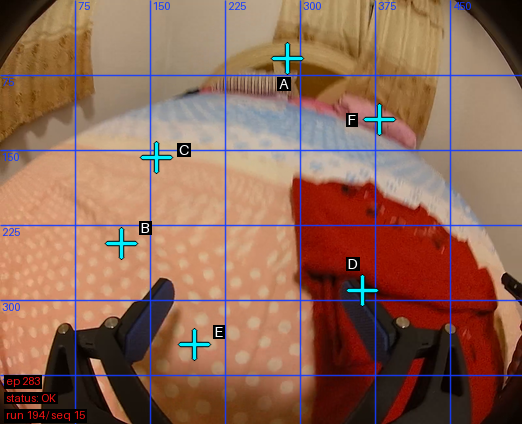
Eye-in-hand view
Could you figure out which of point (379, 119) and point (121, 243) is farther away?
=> That would be point (379, 119).
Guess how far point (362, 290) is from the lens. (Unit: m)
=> Roughly 0.092 m from the viewpoint.
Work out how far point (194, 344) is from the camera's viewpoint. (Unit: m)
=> Its depth is about 0.116 m.
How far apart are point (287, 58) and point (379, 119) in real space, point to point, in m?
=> 0.916 m
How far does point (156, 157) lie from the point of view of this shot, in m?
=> 0.315 m, roughly.
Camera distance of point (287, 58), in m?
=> 1.236 m or so.
